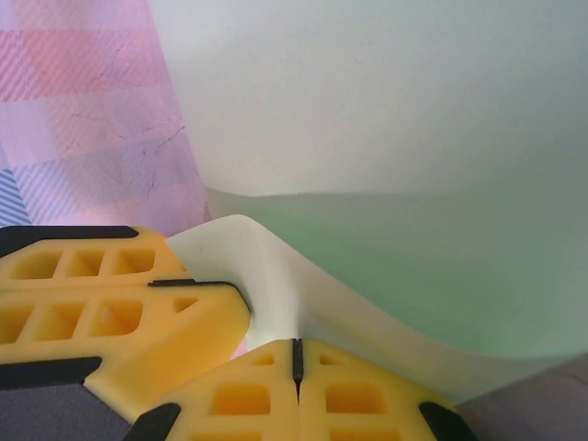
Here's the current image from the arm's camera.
Need the farther of pixel (572, 2) and pixel (162, 74) from the camera.
1: pixel (162, 74) 2: pixel (572, 2)
=> 1
camera distance: pixel (54, 123) less than pixel (54, 235)?
1: No 2: Yes
=> 1
Please tell me the depth of pixel (164, 140) as seen from the camera.
1: 6.4 cm 2: 2.0 cm 3: 11.5 cm 4: 3.5 cm
=> 3
How far apart are pixel (164, 140) and pixel (486, 143) in real space, point to point?
1: 19.3 cm 2: 81.3 cm 3: 9.4 cm 4: 39.6 cm
=> 3
For my depth test, please say which of pixel (126, 132) and pixel (486, 143) is the farther object.
1: pixel (486, 143) 2: pixel (126, 132)
=> 2
